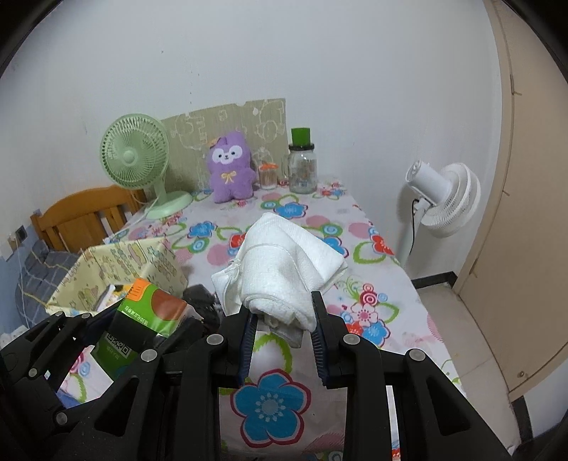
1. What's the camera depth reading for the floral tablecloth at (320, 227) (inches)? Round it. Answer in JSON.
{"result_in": 18}
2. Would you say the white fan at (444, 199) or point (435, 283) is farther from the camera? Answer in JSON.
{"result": "point (435, 283)"}
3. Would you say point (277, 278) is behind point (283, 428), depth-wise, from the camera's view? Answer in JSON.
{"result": false}
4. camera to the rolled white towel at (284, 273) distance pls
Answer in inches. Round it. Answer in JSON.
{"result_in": 4}
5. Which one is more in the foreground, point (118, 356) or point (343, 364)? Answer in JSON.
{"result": "point (343, 364)"}
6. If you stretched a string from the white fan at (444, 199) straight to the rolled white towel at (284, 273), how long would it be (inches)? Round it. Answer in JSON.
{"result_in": 29}
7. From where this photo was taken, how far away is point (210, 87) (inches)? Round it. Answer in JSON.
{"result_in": 21}
